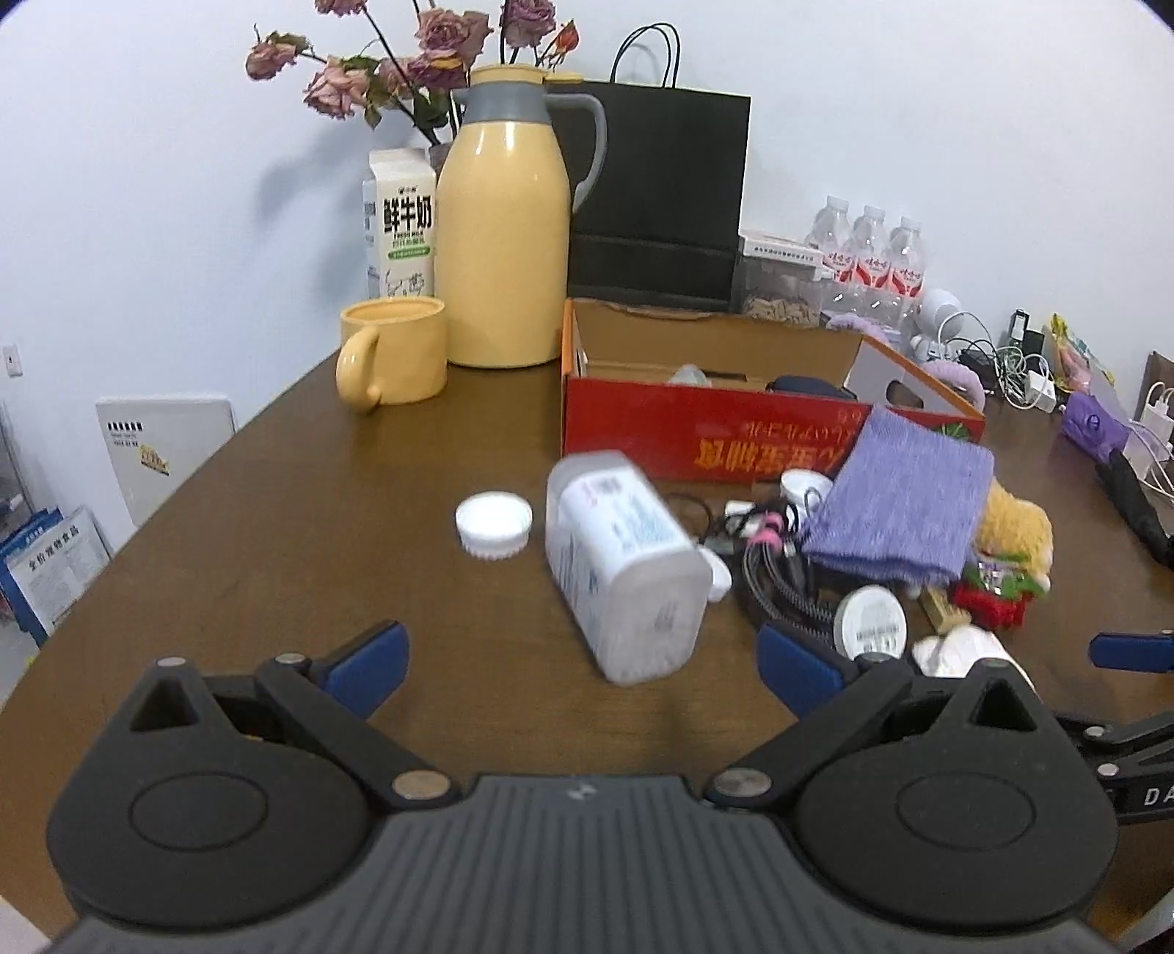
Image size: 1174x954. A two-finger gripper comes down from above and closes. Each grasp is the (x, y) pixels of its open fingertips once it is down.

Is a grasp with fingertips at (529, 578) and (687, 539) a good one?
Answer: Yes

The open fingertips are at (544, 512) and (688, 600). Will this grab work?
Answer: No

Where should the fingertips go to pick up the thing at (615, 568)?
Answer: [[531, 589], [715, 573]]

